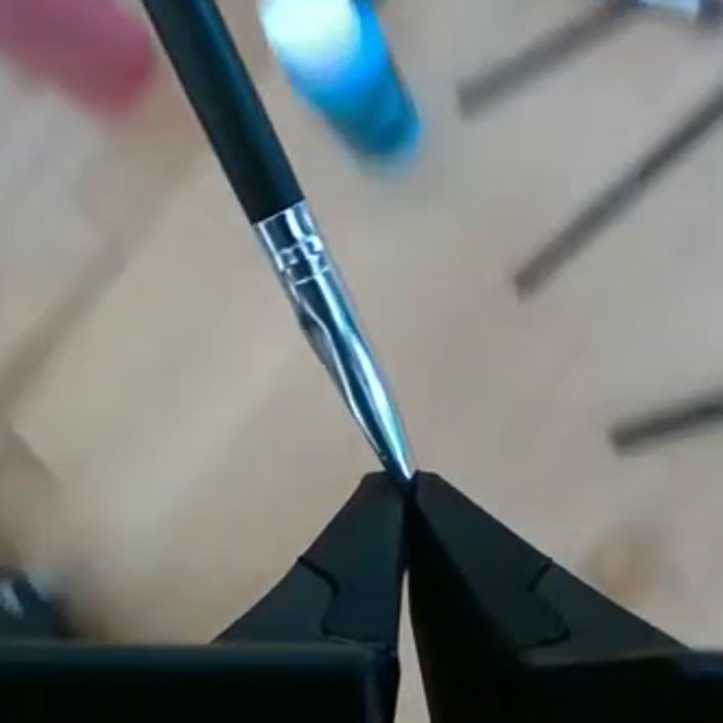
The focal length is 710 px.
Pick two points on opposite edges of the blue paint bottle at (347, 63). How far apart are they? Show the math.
Actual size ≈ 3.1 cm
Opposite edges: (298, 88), (384, 45)
Apparent size = √((384 - 298)² + (88 - 45)²) = 96 px
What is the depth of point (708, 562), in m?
0.26
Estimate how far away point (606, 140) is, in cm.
27.1
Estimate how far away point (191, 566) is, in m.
0.32
